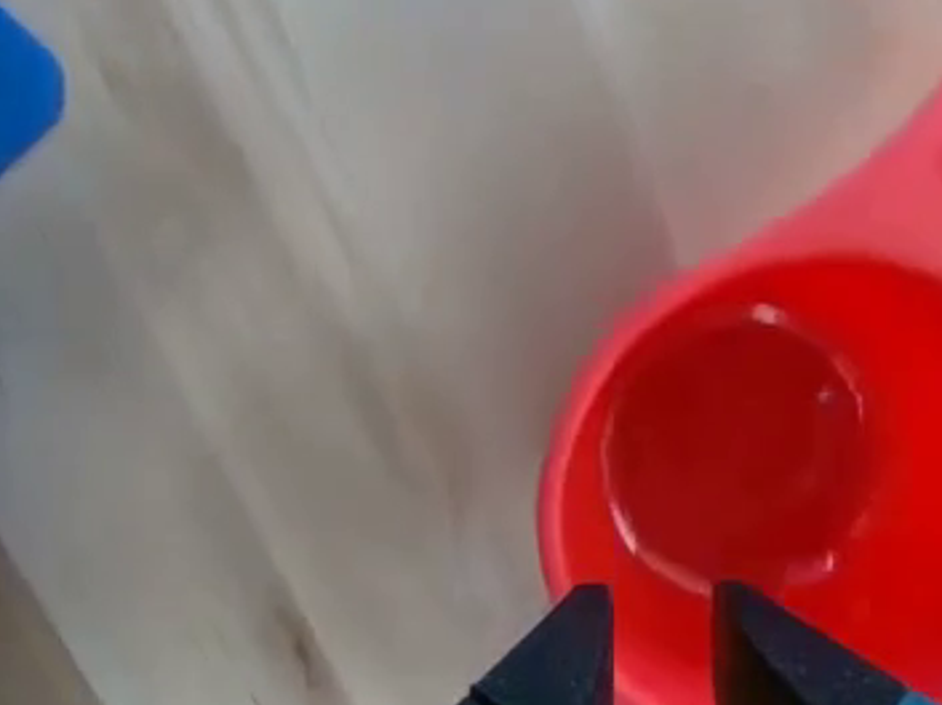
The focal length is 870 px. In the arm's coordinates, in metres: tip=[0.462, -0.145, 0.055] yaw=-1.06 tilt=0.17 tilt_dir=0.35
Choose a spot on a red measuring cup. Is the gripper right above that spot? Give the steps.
Red measuring cup: at (828, 415)
Spot straight below the gripper: (636, 513)
Gap right in the picture ≈ 0.036 m
Gap up in the picture ≈ 0.019 m
Picture right, in the arm's axes = (cos(yaw), sin(yaw)) = (cos(-1.06), sin(-1.06)) = (0.489, -0.872)
Picture up, in the arm's axes = (-sin(yaw), cos(yaw)) = (0.872, 0.489)
Move = gap right × picture right + gap up × picture up = 0.036 × (0.489, -0.872) + 0.019 × (0.872, 0.489) = (0.034, -0.022) m
New position = tip + move = (0.462, -0.145) + (0.034, -0.022) = (0.496, -0.167) m
Length of the move = √(0.034² + (-0.022)²) = 0.040 m
Lined up (within 0.02 m)? 0.040 ≥ 0.02, so no
